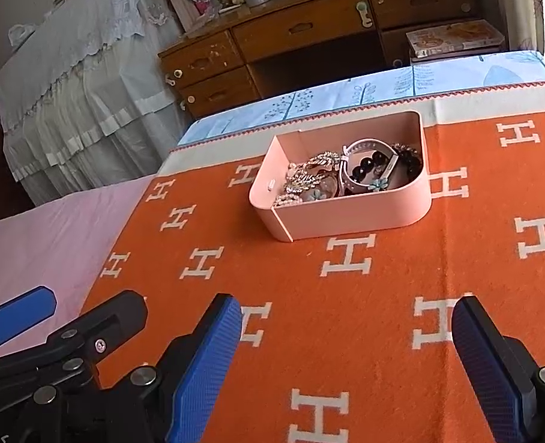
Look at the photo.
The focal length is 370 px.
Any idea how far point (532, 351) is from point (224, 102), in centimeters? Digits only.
155.2
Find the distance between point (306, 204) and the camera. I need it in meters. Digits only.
0.361
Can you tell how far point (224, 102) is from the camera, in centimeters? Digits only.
156.9
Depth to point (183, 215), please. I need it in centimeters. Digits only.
54.9
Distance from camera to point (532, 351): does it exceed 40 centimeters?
No
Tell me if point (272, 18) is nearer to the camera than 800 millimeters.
No
